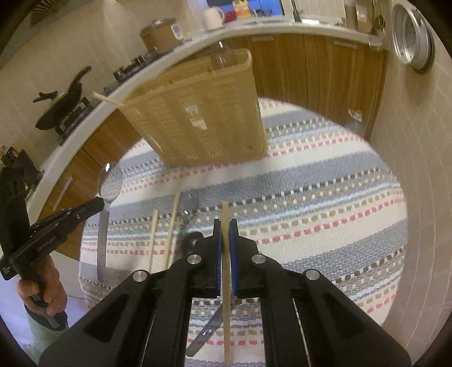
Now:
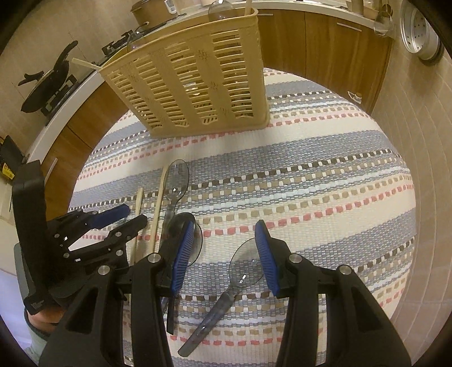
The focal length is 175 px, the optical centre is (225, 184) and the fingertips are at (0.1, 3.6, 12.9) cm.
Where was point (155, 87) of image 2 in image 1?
[168, 124]
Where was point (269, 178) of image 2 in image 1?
[265, 202]
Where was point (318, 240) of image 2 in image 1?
[307, 253]
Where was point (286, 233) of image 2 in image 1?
[279, 247]
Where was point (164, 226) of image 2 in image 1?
[177, 243]
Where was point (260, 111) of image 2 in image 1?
[257, 144]
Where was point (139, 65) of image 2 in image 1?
[153, 105]
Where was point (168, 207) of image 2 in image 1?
[181, 226]
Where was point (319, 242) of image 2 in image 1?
[308, 254]
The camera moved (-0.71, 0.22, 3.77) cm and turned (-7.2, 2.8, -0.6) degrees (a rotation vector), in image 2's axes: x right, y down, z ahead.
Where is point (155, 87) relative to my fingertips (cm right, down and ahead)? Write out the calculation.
Same point in image 1: (168, 124)
Lens distortion: too large to triangulate
Estimated depth ≈ 16.3 cm
Right of the camera ≈ -7.9 cm
Down from the camera ≈ -10.9 cm
Offset = (right, down, depth) - fingertips = (-7.9, -10.9, 16.3) - (0.1, 3.6, 12.9) = (-8.0, -14.5, 3.4) cm
Would the fingertips close on that exact spot? no
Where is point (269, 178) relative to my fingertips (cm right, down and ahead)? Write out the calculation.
Same point in image 1: (265, 202)
Lens distortion: small
Without the rotation = (265, 202) rotated by (7.2, -2.8, 0.6) degrees = (256, 180)
Parallax in x = 256 - 269 = -13 px
Pixels from centre = 256 - 225 = 31 px
Depth = (focal length · move right - pixels from centre · move ahead) / parallax = (175 · (-0.71) - 31 · 3.77) / (-13) = (-124.25 - 116.87) / (-13) = -241.12 / (-13) = 18.5 cm
Right of the camera ≈ 4.8 cm
Down from the camera ≈ -0.6 cm
Offset = (right, down, depth) - fingertips = (4.8, -0.6, 18.5) - (0.1, 3.6, 12.9) = (4.7, -4.2, 5.6) cm
Would the fingertips close on that exact spot? no
